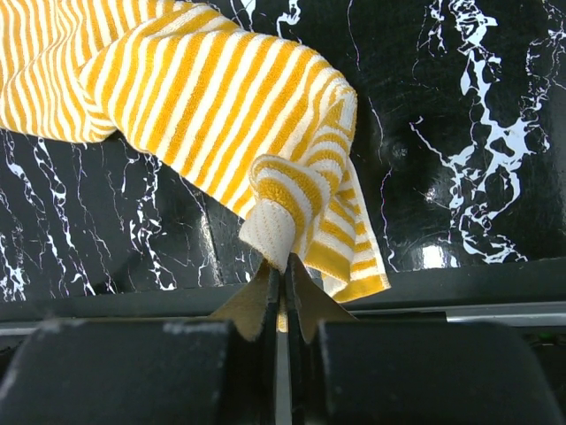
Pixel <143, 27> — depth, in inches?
11.1 in.

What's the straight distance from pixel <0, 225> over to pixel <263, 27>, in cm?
45.0 cm.

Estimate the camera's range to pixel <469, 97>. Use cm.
25.5 cm.

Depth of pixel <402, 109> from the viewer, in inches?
10.7 in.

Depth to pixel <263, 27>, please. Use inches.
11.7 in.

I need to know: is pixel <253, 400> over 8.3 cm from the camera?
No.

